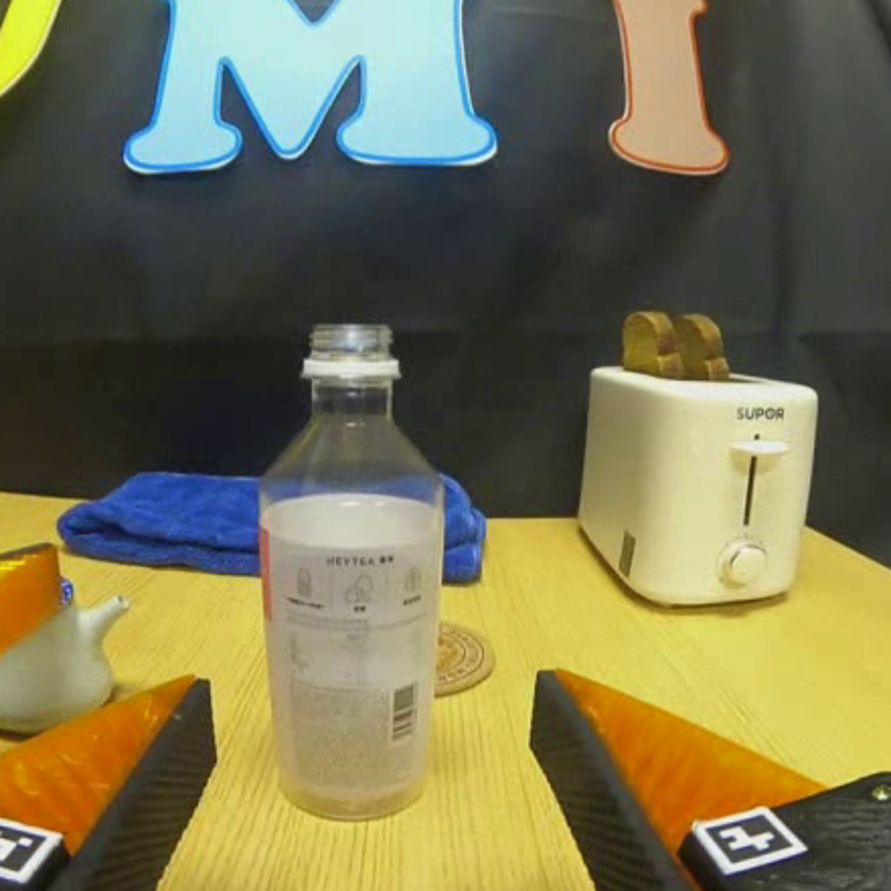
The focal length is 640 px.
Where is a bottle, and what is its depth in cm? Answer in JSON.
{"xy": [349, 578], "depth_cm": 17.6}
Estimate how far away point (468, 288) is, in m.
0.599
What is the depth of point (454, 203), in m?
0.589
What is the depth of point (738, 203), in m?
0.586
